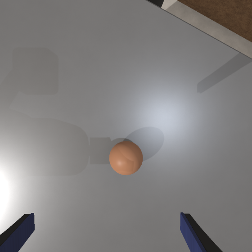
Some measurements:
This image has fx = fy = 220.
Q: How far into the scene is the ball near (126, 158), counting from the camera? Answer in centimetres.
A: 23.8 cm
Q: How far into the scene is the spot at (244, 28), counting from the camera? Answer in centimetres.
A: 81.0 cm
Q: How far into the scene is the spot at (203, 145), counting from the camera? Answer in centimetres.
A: 27.9 cm
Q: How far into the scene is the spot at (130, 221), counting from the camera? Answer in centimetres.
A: 28.7 cm
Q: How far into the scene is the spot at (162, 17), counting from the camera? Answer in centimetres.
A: 26.2 cm
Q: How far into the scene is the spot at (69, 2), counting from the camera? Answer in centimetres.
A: 25.8 cm
